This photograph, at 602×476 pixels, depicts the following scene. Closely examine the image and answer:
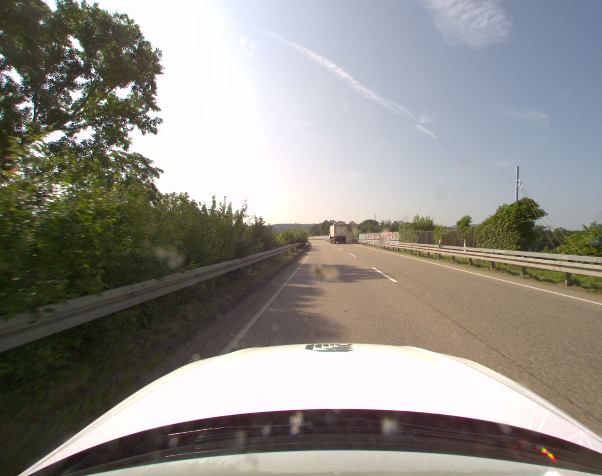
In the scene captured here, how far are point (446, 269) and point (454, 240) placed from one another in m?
12.0

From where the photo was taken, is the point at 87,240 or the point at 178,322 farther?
the point at 178,322

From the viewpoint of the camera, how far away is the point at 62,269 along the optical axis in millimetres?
3098

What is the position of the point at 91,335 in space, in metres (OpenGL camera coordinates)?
(-2.50, -1.16, -3.72)

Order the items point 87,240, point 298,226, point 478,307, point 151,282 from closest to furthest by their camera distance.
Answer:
point 87,240
point 151,282
point 478,307
point 298,226

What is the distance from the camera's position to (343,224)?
54.0 meters

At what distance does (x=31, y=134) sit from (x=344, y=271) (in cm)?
1088

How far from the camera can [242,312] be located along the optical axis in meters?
6.11

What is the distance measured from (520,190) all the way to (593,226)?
4.02 metres

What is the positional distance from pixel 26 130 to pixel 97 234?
1305 millimetres

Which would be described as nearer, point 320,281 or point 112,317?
point 112,317

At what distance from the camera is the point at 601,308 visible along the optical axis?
17.7 feet

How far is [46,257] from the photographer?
3.03 meters

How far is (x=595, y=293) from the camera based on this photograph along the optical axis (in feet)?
23.9

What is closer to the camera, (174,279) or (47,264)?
(47,264)

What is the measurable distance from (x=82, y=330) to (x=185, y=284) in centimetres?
196

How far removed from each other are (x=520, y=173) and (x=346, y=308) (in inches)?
629

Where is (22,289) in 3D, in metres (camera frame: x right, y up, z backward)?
(-2.51, -0.46, -2.85)

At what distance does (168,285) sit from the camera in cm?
513

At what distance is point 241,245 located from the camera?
343 inches

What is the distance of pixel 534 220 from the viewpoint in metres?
14.5

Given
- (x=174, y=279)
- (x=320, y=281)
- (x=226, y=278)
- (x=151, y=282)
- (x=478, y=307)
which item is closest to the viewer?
(x=151, y=282)

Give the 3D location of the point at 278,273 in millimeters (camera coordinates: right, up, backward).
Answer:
(-868, -1446, -12080)
